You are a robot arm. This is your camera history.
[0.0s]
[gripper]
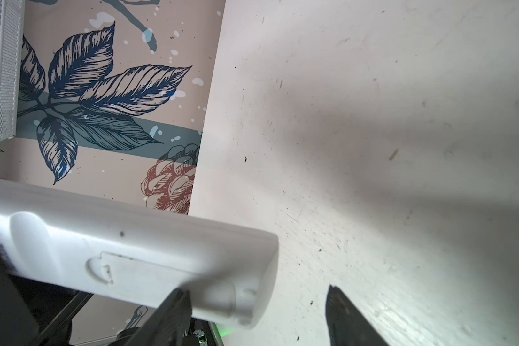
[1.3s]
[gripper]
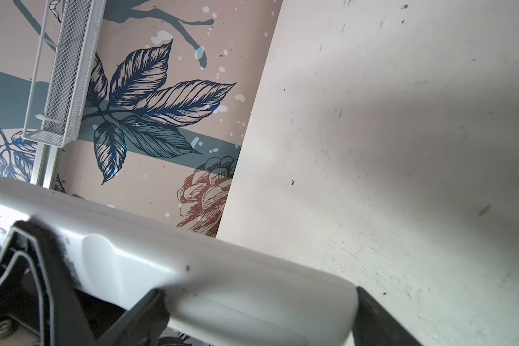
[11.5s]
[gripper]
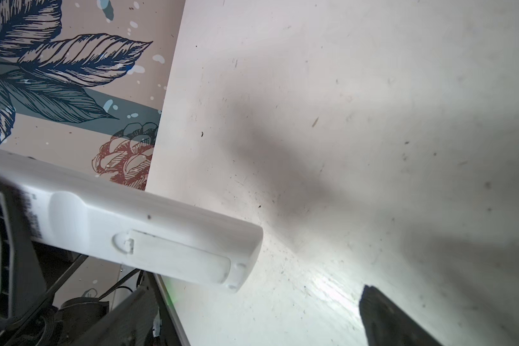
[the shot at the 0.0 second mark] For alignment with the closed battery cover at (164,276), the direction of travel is left.
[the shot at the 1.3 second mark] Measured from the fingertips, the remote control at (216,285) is 22 mm away.
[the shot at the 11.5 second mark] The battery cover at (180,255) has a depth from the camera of 123 mm.
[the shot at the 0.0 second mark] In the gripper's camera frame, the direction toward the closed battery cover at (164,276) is up.
